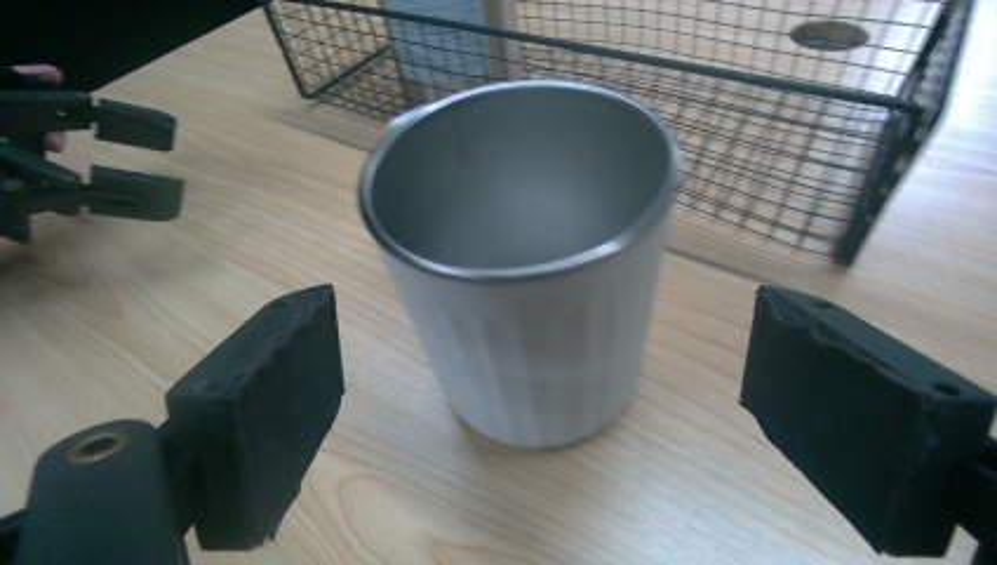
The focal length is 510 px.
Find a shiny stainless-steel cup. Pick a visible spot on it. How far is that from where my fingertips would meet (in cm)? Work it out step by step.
Where the fingertips would meet: pixel (538, 311), depth ≈ 11.2 cm
Shiny stainless-steel cup: pixel (520, 175), depth ≈ 18.6 cm
Forward = object depth − fingertip depth = 18.6 − 11.2 = 7.4 cm
Right of the fingertips ≈ 0.0 cm
Down from the fingertips ≈ -4.5 cm
Total distance = √(forward² + right² + down²) = √(7.4² + 0.0² + (-4.5)²) = 8.7 cm
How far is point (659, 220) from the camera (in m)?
0.127
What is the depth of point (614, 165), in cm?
16.9
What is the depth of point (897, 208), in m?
0.244
